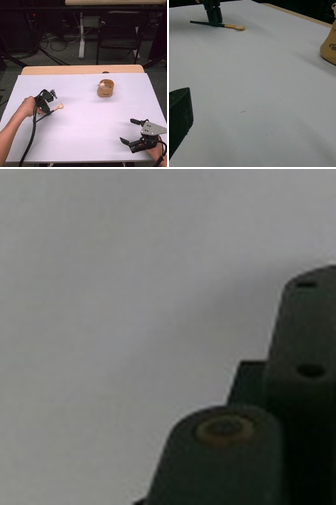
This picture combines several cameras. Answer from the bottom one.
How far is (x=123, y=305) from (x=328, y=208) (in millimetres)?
36

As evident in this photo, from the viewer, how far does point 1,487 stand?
0.426 ft

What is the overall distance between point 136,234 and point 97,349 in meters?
0.02

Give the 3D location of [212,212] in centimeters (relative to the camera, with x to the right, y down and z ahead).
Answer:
(0.7, -1.9, 10.8)

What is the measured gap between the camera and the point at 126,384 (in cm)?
11.9

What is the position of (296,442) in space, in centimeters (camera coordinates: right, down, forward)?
(1.3, 1.1, 7.2)

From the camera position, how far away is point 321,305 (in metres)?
0.09

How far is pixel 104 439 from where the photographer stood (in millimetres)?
123

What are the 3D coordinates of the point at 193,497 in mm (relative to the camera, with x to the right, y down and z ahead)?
(2, 14, 62)

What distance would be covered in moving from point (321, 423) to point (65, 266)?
58 mm

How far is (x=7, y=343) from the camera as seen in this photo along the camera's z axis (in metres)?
0.12

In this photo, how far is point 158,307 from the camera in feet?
0.37

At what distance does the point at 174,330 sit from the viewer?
0.375ft

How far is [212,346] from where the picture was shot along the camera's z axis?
4.46 inches

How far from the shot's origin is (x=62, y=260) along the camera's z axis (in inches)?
4.57
